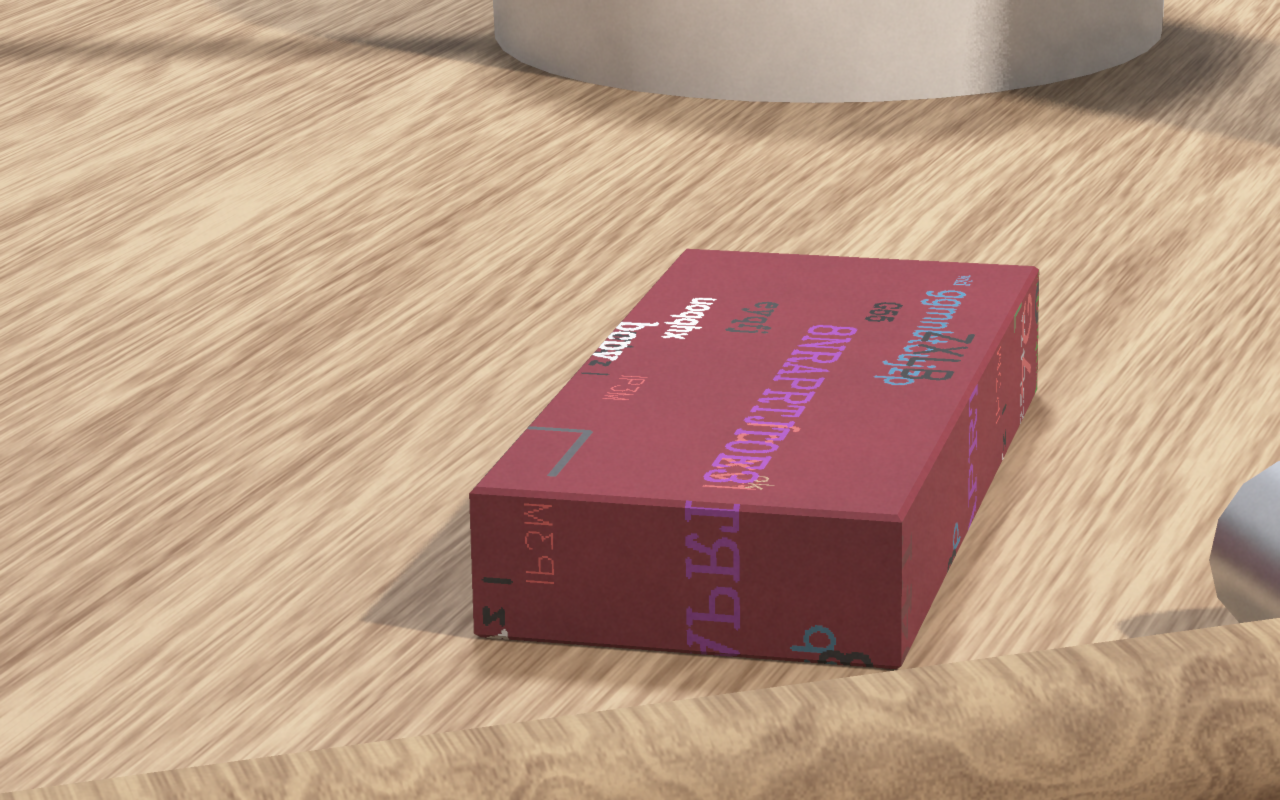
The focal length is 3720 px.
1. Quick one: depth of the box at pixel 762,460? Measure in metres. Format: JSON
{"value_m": 0.534}
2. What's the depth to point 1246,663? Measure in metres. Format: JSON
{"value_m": 0.454}
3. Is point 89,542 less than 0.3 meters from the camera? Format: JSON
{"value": false}
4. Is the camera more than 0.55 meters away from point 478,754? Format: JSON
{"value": false}
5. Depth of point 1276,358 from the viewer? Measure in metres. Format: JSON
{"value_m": 0.653}
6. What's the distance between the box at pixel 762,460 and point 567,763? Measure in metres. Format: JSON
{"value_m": 0.113}
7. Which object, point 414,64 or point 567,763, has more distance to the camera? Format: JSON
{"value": "point 414,64"}
